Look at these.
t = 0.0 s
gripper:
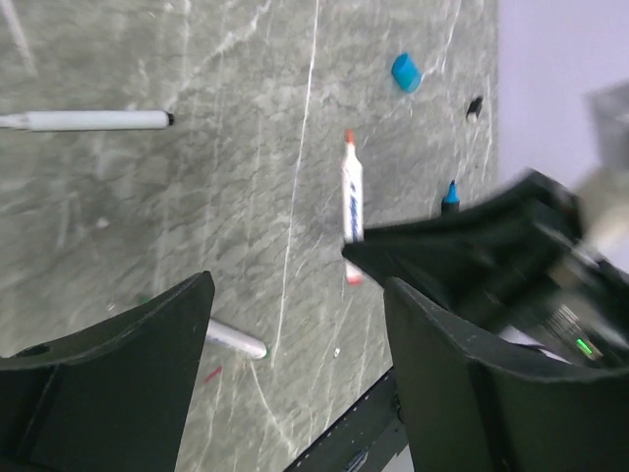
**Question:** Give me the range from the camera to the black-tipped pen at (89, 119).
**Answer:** 194 mm.

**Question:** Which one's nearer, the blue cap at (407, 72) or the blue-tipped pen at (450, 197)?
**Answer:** The blue cap is the nearer one.

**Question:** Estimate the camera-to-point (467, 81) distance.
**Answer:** Point (467, 81) sits about 506 mm away.

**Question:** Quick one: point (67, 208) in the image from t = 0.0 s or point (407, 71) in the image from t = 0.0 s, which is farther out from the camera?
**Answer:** It's point (407, 71) in the image from t = 0.0 s.

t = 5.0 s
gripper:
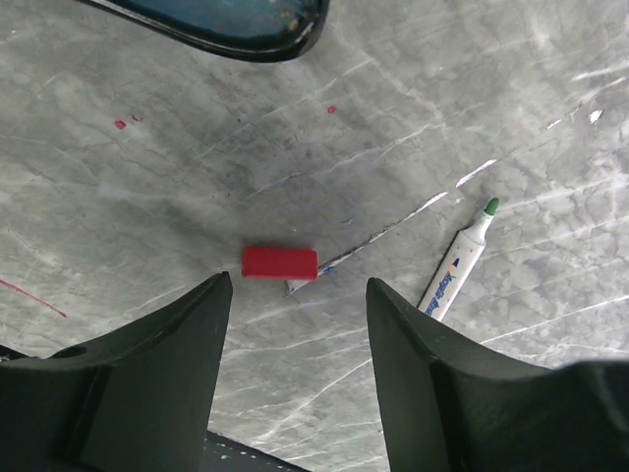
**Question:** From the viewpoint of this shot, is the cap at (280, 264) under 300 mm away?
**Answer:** Yep.

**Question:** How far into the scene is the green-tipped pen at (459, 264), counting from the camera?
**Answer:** It's about 177 mm away.

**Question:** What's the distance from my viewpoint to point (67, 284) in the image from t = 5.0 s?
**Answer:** That's 151 mm.

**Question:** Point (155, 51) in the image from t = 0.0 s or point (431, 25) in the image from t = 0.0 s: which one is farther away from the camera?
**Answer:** Point (431, 25) in the image from t = 0.0 s, by depth.

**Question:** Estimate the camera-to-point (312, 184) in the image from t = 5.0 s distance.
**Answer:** I'd say 145 mm.

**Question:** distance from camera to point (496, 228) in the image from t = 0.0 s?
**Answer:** It's roughly 199 mm from the lens.

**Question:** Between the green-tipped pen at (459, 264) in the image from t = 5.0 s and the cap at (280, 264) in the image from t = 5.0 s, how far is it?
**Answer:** About 83 mm, straight-line.

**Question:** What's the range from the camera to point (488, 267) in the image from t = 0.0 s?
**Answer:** About 200 mm.

